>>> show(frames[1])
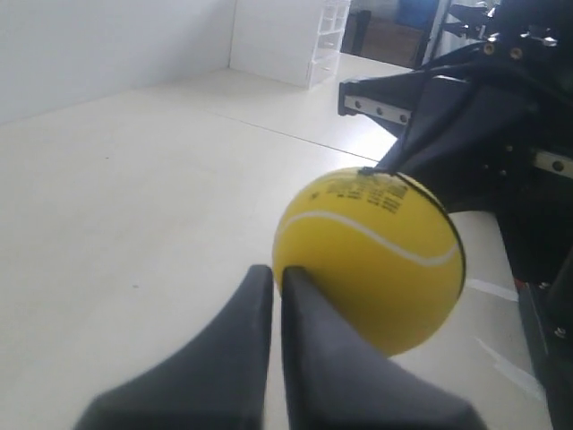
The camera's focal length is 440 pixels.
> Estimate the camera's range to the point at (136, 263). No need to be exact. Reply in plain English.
Looks like 16 in.
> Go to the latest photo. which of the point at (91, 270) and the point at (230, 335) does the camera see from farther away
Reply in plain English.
Looks like the point at (91, 270).
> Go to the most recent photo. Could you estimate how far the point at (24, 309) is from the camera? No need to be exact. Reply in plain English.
Roughly 13 in from the viewpoint.
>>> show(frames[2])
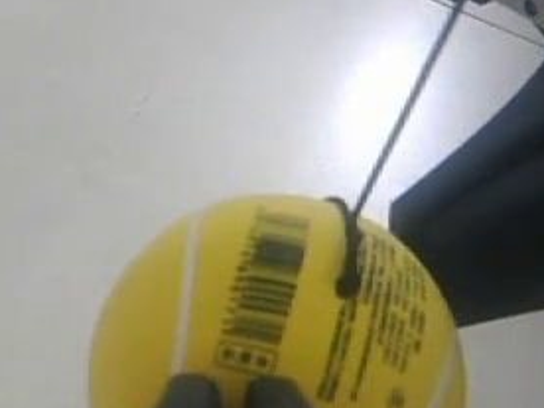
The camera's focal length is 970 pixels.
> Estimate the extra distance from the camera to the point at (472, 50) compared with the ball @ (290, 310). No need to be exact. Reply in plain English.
Looks like 20 in.
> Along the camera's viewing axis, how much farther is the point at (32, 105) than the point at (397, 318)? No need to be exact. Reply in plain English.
12 in.
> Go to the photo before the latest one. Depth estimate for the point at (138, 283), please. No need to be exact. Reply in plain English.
The depth is 15 in.
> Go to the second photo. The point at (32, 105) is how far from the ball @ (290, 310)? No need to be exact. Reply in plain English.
Approximately 13 in.
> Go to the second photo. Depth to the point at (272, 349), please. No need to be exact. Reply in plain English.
That's 5 in.
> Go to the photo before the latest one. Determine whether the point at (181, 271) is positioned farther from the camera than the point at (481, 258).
No
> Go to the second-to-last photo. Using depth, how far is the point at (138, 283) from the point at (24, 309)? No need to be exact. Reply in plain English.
It's about 3 in.
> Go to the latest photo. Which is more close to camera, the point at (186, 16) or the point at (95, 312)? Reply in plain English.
The point at (95, 312), it seems.
